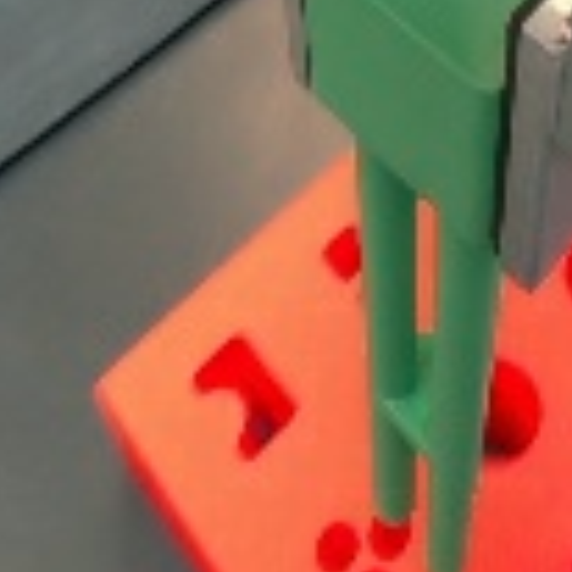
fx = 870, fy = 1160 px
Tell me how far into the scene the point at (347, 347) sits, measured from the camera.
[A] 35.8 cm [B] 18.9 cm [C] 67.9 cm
A
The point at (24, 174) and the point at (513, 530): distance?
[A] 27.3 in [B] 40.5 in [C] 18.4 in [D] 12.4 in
D
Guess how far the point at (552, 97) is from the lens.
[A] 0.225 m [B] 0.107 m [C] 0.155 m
B
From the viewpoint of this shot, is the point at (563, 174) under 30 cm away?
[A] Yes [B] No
A
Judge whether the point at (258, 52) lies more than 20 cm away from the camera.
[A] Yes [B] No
A
